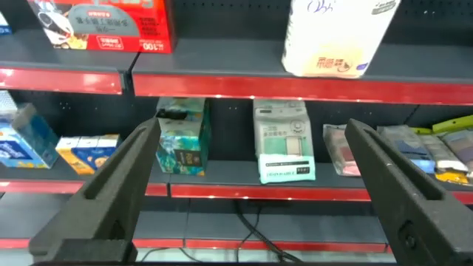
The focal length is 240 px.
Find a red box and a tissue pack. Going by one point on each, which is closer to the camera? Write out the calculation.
Red box: pixel (115, 25), depth ≈ 43.3 cm
Tissue pack: pixel (283, 135), depth ≈ 72.8 cm
Comparison: 43.3 < 72.8
Answer: red box
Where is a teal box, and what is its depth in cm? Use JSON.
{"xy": [28, 137], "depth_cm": 61.7}
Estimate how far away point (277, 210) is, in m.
1.027
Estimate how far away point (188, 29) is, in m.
0.545
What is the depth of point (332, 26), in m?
0.379
